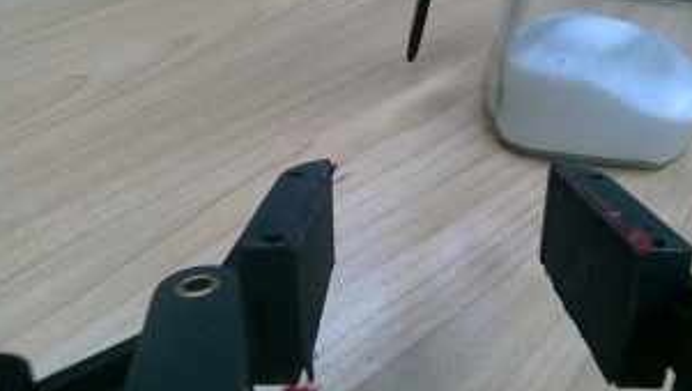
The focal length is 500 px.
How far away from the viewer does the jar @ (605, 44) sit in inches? about 5.4 in
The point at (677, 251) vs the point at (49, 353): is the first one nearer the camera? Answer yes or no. yes
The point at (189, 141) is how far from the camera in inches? about 7.4 in
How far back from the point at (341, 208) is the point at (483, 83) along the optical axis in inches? about 1.6 in
